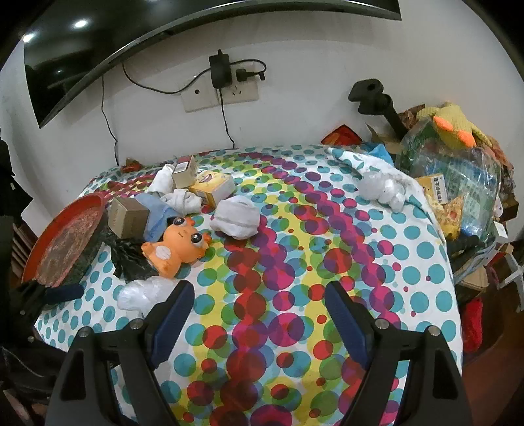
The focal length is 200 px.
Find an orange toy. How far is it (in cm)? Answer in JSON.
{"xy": [184, 244], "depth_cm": 21.5}
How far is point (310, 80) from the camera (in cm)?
32.3
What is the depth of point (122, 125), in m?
0.412
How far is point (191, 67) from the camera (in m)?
0.313
